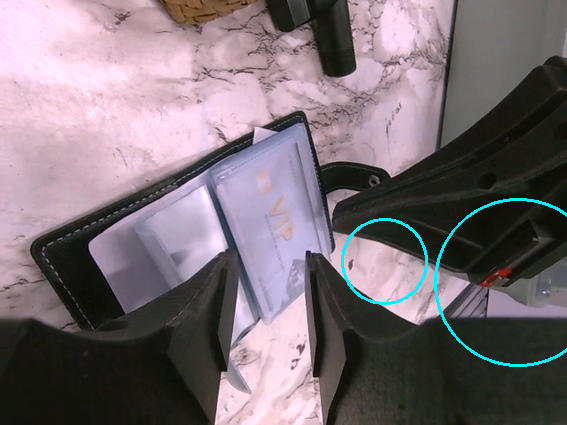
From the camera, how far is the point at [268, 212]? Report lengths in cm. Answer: Depth: 18.6 centimeters.
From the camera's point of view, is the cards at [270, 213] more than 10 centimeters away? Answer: Yes
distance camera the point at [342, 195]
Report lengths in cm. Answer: Estimated at 26.5 centimeters.
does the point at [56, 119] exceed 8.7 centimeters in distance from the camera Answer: Yes
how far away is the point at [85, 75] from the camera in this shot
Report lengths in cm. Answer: 12.7 centimeters.
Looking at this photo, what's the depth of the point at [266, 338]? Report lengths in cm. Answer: I'd say 22.2 centimeters.
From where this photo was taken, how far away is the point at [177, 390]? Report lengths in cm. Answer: 7.0 centimeters.
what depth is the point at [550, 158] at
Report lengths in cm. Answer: Looks like 13.6 centimeters.
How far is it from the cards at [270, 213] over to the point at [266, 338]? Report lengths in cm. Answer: About 8.7 centimeters.
